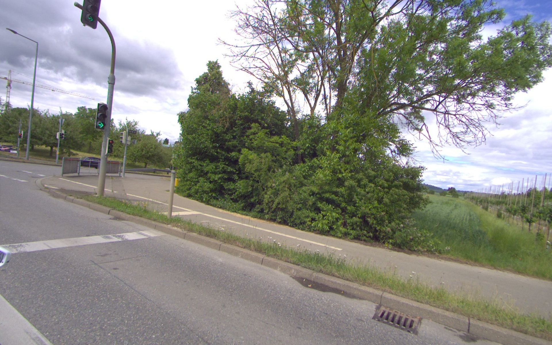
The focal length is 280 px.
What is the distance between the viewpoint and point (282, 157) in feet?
39.2

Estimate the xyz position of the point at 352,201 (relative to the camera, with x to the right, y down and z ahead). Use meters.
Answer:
(2.75, 0.76, 10.41)

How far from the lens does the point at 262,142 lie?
11.9 metres

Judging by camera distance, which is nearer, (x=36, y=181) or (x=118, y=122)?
(x=36, y=181)

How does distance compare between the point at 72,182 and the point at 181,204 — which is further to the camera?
the point at 72,182

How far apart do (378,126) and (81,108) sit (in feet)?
217

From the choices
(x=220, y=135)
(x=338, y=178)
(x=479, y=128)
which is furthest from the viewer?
(x=220, y=135)

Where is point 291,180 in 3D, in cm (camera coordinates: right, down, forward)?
(54, 1, 1092)

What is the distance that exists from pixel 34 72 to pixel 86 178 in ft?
53.3

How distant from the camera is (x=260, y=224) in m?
10.1

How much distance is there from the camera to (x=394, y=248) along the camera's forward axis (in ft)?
31.2

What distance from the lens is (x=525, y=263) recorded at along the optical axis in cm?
934

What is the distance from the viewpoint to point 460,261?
9.00 m

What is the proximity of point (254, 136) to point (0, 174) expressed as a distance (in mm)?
12581

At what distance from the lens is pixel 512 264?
30.4ft

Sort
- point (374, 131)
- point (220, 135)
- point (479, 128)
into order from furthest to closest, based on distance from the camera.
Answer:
point (220, 135)
point (374, 131)
point (479, 128)

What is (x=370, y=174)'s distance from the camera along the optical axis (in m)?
10.1

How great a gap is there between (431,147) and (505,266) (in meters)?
4.22

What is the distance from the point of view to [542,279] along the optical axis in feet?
27.2

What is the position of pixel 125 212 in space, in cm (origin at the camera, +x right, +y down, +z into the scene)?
(-400, 81, 749)

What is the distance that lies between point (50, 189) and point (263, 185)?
785 cm

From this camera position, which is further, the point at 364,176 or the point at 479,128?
the point at 364,176

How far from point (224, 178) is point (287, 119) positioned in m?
4.77
